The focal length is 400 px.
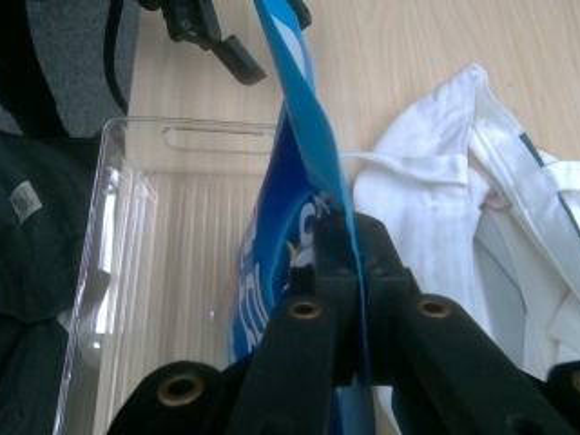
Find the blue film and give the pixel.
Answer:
(309, 136)

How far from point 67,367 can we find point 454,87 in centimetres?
35.7

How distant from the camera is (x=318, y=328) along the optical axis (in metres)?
0.066

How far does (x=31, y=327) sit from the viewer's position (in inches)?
13.85

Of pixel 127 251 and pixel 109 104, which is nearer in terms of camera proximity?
pixel 127 251

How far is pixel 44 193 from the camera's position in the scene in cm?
41.2

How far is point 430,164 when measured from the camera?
30.4cm

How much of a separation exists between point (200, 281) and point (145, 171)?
109 mm

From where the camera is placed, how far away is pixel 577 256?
0.271m

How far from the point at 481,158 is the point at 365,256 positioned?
283mm

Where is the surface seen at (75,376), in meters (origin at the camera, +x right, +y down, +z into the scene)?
(-0.136, 0.101, 0.254)

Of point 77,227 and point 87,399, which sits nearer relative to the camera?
point 87,399

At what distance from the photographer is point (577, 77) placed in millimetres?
434

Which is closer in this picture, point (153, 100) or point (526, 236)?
point (526, 236)

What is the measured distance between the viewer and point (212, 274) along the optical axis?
328 mm

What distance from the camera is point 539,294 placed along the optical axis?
0.317 m

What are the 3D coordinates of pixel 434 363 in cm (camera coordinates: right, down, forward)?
(2.1, 2.2, 5.8)

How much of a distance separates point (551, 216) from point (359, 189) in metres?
0.145
